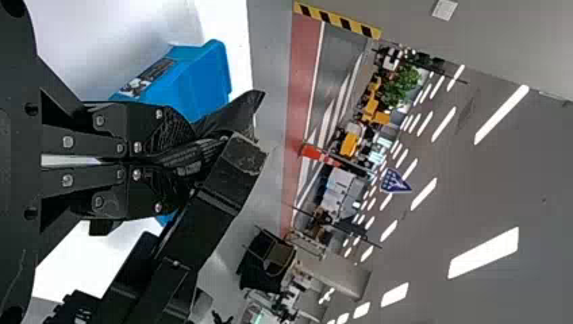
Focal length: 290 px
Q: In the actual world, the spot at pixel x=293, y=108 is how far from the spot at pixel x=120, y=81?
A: Between the spot at pixel x=293, y=108 and the spot at pixel x=120, y=81, the distance is 3554 mm.
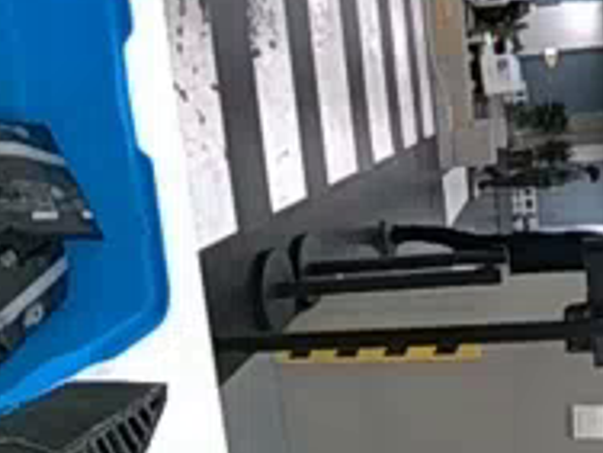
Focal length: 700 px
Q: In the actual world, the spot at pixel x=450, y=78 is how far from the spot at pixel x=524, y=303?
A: Between the spot at pixel x=450, y=78 and the spot at pixel x=524, y=303, the distance is 4781 mm.
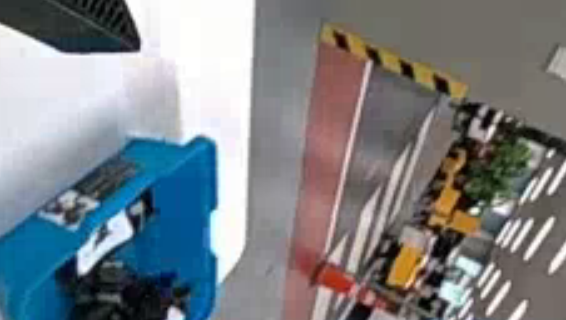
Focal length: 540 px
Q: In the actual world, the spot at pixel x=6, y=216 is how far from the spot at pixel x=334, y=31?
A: Between the spot at pixel x=6, y=216 and the spot at pixel x=334, y=31, the distance is 2470 mm.
